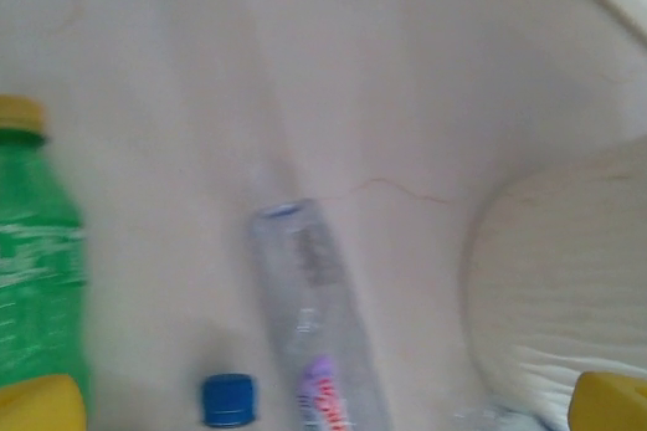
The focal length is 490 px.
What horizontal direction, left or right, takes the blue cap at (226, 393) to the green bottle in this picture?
Left
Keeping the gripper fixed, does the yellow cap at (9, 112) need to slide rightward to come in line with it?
Yes
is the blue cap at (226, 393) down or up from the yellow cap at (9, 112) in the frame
Down
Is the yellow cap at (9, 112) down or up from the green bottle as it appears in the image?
Up
